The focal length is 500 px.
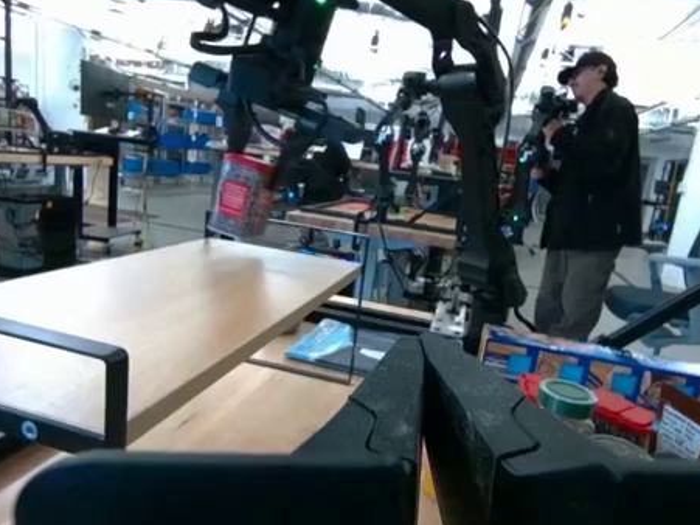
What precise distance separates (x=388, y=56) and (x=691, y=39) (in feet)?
7.72

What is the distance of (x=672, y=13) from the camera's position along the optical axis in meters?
3.78

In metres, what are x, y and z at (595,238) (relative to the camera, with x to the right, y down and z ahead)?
(0.996, -0.098, 2.000)

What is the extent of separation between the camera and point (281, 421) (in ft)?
1.65

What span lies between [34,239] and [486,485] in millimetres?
4013

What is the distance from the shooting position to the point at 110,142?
3.81 metres

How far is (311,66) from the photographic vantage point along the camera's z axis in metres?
0.50

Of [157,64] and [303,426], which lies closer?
[303,426]

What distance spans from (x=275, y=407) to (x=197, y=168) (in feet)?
14.59

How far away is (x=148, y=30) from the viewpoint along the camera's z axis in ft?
14.38

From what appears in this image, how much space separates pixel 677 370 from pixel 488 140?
37.4 cm

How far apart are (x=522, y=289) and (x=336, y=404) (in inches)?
13.58

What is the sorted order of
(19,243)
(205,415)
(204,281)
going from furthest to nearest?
(19,243)
(205,415)
(204,281)

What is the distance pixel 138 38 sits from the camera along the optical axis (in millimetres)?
4372

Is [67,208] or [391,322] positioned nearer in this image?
[391,322]

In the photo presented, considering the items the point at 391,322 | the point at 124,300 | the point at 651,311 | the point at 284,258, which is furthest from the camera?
the point at 391,322

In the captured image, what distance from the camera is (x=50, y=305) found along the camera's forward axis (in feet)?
1.09

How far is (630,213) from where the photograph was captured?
1.98 m

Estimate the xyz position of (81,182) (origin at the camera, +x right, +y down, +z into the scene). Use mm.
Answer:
(-1921, -572, 3655)

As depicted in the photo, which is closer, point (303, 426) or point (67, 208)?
point (303, 426)

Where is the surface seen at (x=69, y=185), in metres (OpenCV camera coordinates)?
(-2.065, -0.564, 3.755)

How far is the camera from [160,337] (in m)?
0.30

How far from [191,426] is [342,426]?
45.5 centimetres
